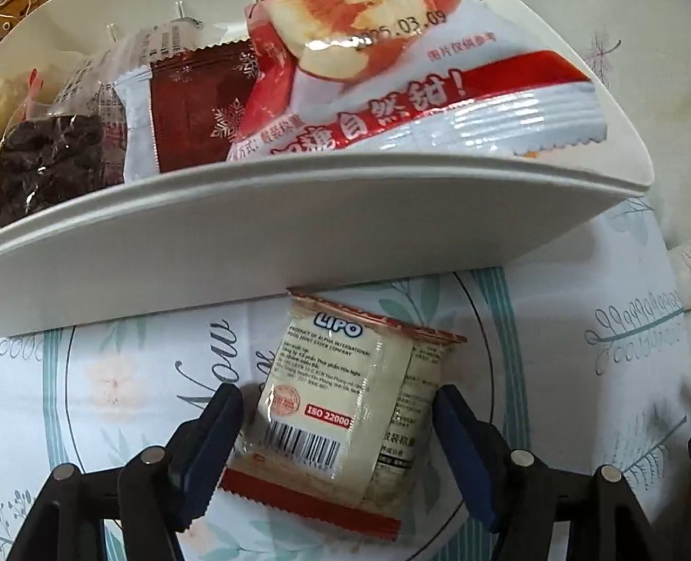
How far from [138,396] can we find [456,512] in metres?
0.136

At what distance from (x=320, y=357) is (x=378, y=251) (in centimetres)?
4.3

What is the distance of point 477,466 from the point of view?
7.3cm

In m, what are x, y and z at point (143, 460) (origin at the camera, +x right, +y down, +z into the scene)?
(-0.052, 0.045, 0.065)

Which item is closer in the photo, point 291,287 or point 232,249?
point 232,249

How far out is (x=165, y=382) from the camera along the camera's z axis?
0.110 meters

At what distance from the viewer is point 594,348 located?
136mm

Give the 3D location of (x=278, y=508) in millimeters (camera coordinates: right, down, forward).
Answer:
(-24, 82, 98)

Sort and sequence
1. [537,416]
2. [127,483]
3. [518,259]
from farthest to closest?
1. [518,259]
2. [537,416]
3. [127,483]

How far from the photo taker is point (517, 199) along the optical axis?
0.230ft

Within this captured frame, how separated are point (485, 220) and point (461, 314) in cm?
5.9

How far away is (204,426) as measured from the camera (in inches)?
3.21

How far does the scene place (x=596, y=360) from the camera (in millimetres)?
134

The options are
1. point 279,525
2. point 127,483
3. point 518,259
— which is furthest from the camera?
point 518,259

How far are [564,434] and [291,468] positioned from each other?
4.91 inches

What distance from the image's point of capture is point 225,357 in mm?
116

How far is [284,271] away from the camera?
9.9cm

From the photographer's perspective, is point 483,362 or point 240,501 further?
point 483,362

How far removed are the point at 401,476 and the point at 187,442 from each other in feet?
0.242

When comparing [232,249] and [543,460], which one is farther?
[543,460]

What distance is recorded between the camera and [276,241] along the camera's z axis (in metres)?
0.078

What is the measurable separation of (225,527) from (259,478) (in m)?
0.027

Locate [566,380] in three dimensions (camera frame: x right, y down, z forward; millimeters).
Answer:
(106, 45, 128)
